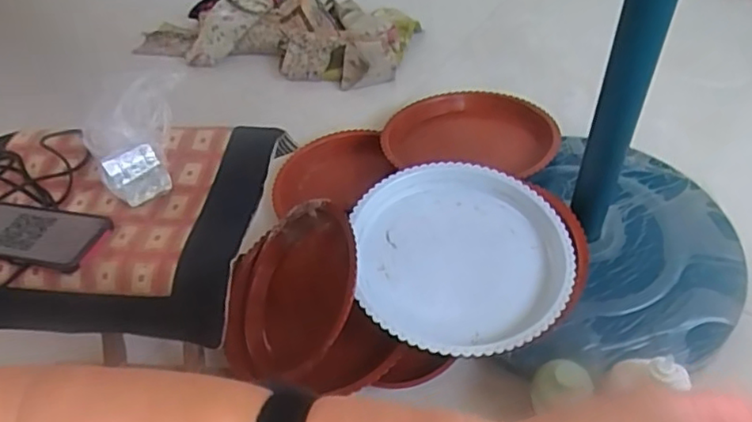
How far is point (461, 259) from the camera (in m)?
0.789
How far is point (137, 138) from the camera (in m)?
0.689
